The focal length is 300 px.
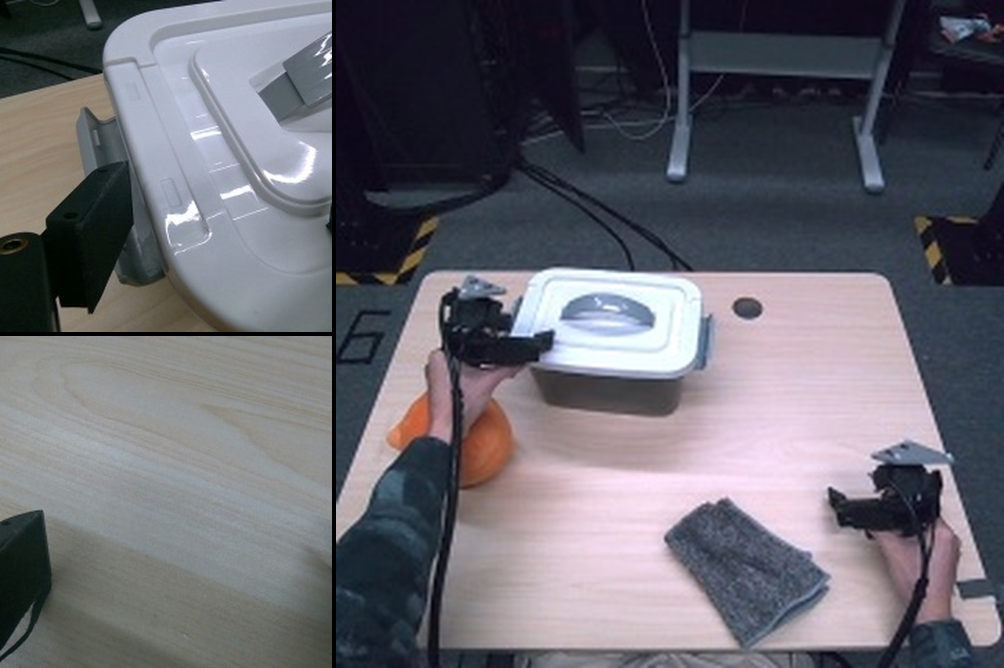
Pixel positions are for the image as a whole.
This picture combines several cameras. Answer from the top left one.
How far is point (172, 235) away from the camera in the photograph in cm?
8.7

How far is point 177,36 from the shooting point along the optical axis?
0.559 feet

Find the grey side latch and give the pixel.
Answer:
(98, 138)

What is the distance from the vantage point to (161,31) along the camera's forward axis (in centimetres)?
16.6

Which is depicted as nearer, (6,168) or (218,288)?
(218,288)

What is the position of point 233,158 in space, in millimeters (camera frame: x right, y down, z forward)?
(26, -3, 112)

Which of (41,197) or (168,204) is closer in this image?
(168,204)

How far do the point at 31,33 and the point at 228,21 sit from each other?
1610 millimetres

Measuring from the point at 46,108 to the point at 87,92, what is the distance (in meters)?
0.04

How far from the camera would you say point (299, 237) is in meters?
0.09

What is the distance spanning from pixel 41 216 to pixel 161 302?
0.376 ft

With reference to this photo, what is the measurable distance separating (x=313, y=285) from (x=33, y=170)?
9.77 inches

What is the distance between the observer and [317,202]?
92mm

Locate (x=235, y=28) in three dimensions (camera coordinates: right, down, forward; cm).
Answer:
(4.2, -8.2, 17.4)

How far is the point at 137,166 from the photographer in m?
0.10

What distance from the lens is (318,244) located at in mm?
87

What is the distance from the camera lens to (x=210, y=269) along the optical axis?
8.1cm

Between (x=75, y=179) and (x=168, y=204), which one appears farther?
(x=75, y=179)
